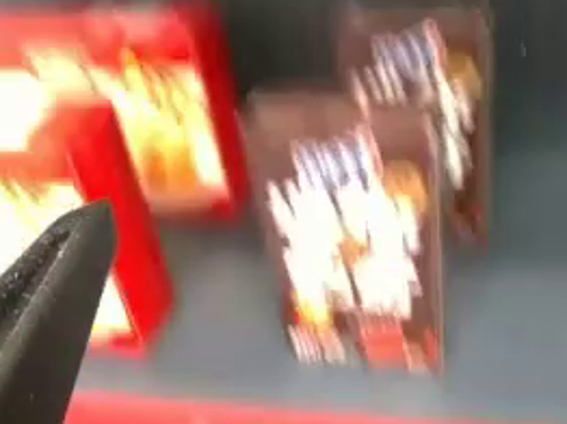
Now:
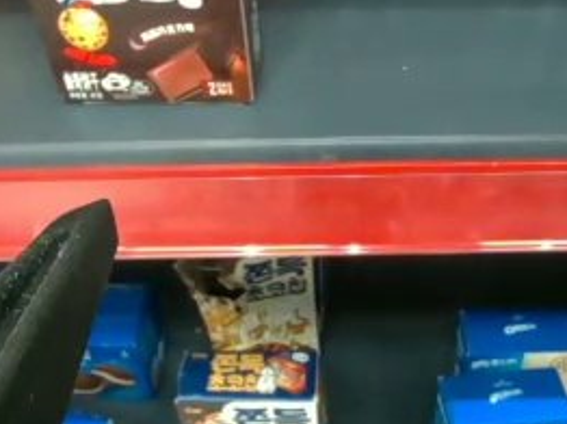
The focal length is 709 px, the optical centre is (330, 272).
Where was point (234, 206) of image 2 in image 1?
out of view
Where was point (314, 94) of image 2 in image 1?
[492, 360]
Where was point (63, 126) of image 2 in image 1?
[289, 376]
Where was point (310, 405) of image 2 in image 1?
out of view
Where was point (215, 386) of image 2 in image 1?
out of view
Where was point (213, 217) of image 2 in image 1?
out of view
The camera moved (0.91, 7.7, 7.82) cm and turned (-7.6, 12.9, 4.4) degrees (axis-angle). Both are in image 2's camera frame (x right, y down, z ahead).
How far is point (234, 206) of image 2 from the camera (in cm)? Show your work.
Match in image 1: out of view, so can't triangulate
Depth ≈ 30.4 cm
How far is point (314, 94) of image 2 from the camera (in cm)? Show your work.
Match in image 1: (492, 360)
Lens distortion: small
Corrected for the turn = (492, 360) rotated by (7.6, -12.9, -4.4) degrees = (332, 258)
Parallax in y = 258 - 94 = 164 px
Pixels from centre = 258 - 272 = -14 px
Depth = (focal length * move down - pixels from centre * move ahead) / parallax = (709 * 7.7 - (-14) * 7.82) / 164 = (5459.3 - (-109.48)) / 164 = 5568.78 / 164 = 34.0 cm
